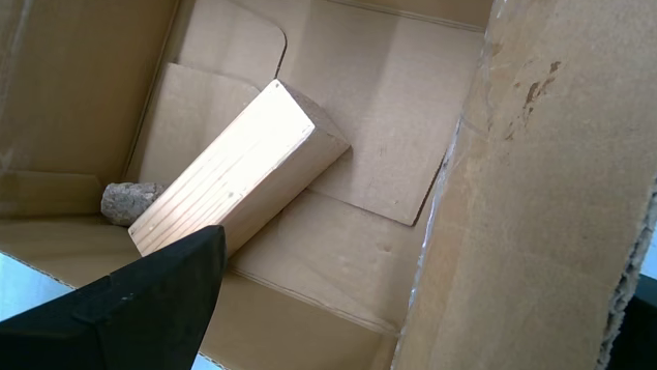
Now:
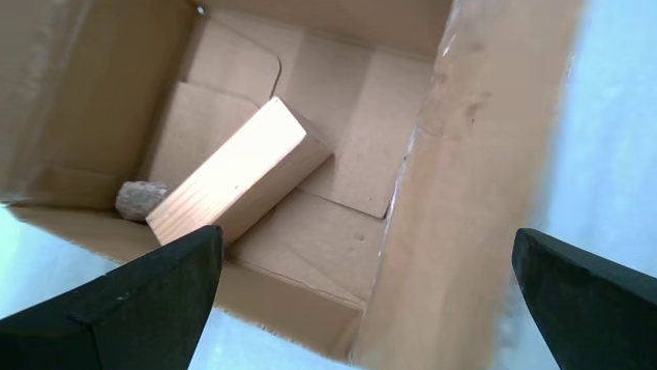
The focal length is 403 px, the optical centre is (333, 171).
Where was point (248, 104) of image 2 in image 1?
[249, 87]
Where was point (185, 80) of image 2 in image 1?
[176, 60]
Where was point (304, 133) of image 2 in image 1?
[312, 126]
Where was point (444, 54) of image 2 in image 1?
[498, 15]
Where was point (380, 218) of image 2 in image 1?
[409, 225]
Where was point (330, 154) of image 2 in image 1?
[347, 148]
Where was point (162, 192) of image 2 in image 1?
[149, 196]
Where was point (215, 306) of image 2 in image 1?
[201, 354]
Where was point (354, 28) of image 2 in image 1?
out of view
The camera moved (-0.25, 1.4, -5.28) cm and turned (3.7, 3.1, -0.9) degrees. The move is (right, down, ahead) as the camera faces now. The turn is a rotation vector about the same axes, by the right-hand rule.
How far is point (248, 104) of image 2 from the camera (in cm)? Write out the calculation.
In image 1: (249, 87)
Lens distortion: small
Without the rotation = (249, 87) rotated by (-3.7, -3.1, 0.9) degrees = (228, 111)
Parallax in x = 228 - 248 = -20 px
Pixels from centre = 228 - 333 = -105 px
Depth = (focal length * move right - pixels from centre * move ahead) / parallax = (403 * (-0.25) - (-105) * (-5.28)) / (-20) = (-100.75 - 554.4) / (-20) = -655.15 / (-20) = 32.8 cm
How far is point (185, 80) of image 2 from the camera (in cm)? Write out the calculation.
In image 1: (176, 60)
Lens distortion: small
Without the rotation = (176, 60) rotated by (-3.7, -3.1, 0.9) degrees = (155, 83)
Parallax in x = 155 - 185 = -30 px
Pixels from centre = 155 - 333 = -178 px
Depth = (focal length * move right - pixels from centre * move ahead) / parallax = (403 * (-0.25) - (-178) * (-5.28)) / (-30) = (-100.75 - 939.84) / (-30) = -1040.59 / (-30) = 34.7 cm
